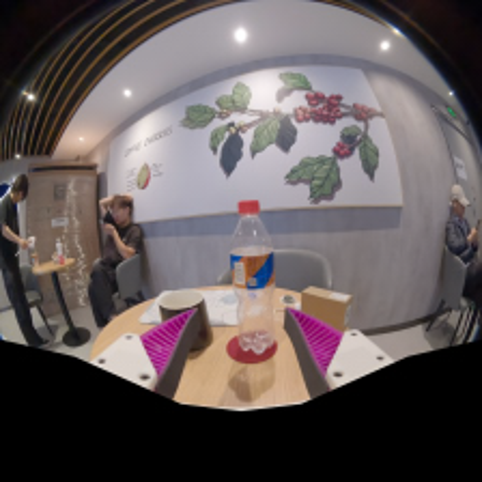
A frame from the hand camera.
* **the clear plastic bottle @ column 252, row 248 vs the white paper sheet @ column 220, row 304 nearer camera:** The clear plastic bottle
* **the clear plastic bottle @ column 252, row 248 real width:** 56 mm
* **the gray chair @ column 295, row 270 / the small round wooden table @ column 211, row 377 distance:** 954 mm
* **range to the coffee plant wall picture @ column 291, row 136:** 1097 mm
